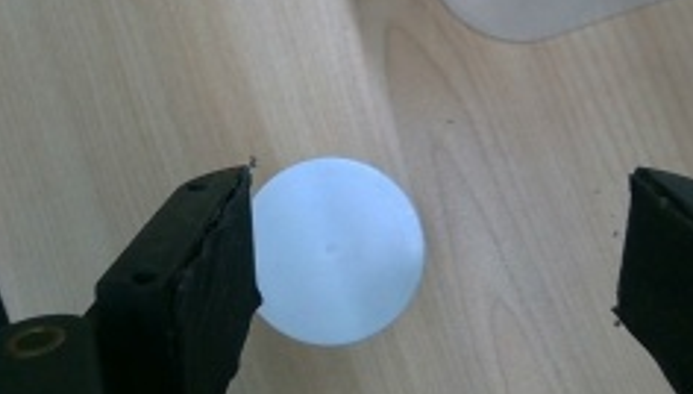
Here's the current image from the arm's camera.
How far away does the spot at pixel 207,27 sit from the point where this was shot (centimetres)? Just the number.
19.0
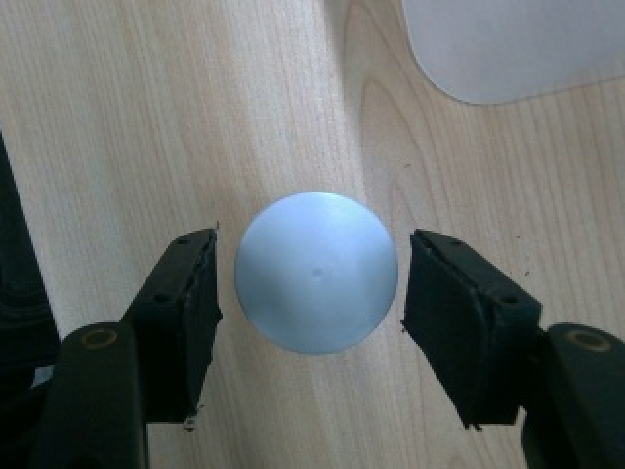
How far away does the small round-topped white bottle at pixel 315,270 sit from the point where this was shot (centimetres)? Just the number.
8.9
